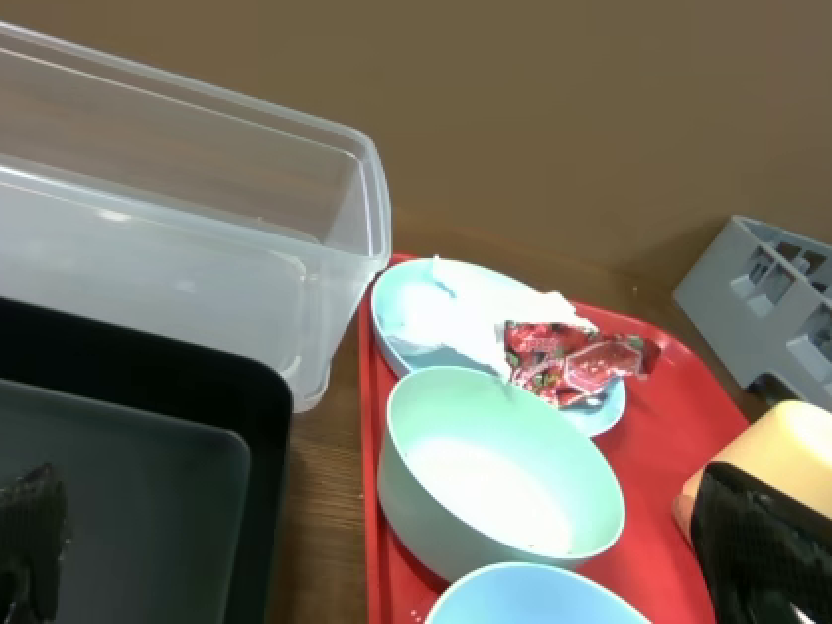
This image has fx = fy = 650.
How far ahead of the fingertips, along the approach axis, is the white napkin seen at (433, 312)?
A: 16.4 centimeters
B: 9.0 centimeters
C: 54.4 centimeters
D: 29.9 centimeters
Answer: D: 29.9 centimeters
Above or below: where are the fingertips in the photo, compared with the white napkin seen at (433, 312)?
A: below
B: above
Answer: A: below
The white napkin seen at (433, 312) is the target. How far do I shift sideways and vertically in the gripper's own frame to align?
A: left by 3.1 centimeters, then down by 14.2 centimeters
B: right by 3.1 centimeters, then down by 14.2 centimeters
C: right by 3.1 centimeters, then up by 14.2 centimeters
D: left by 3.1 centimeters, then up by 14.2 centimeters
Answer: B: right by 3.1 centimeters, then down by 14.2 centimeters
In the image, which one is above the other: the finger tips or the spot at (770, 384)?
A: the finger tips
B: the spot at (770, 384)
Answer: B: the spot at (770, 384)
